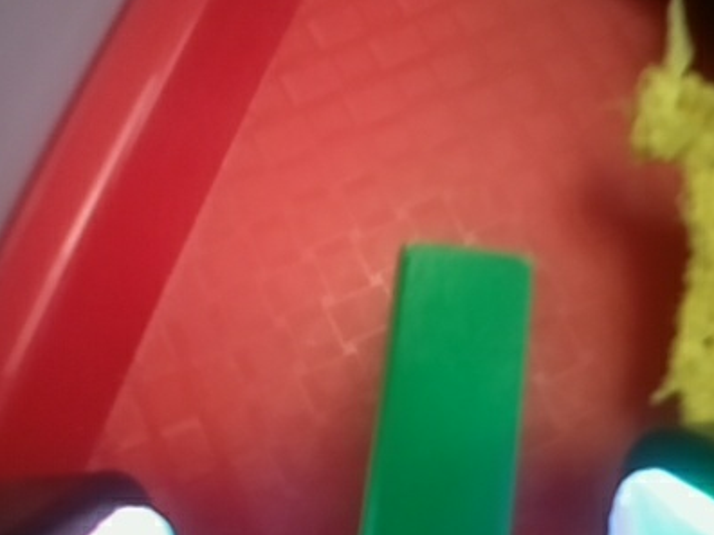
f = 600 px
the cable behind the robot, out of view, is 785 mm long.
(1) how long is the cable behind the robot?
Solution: it's 785 mm long.
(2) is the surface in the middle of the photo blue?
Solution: no, it's red.
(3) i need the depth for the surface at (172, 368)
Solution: Approximately 9.2 centimetres
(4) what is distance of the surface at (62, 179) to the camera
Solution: Approximately 8.7 centimetres
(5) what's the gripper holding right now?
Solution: nothing yet
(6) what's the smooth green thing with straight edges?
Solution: it looks like a green block.
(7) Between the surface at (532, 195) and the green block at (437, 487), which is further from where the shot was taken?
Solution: The surface at (532, 195)
